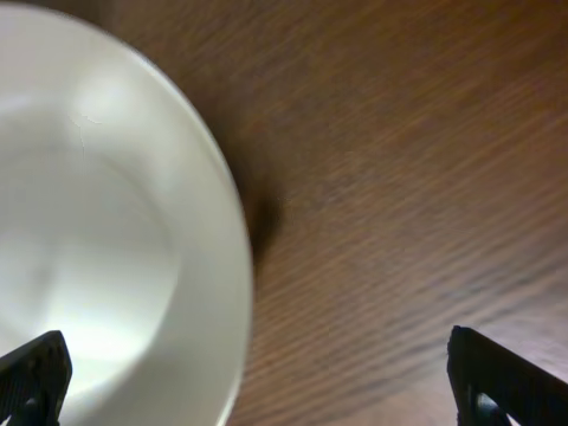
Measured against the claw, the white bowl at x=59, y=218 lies left.
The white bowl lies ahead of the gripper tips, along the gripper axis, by 9.6 cm.
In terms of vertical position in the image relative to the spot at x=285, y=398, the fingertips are further up.
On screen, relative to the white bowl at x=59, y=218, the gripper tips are lower.
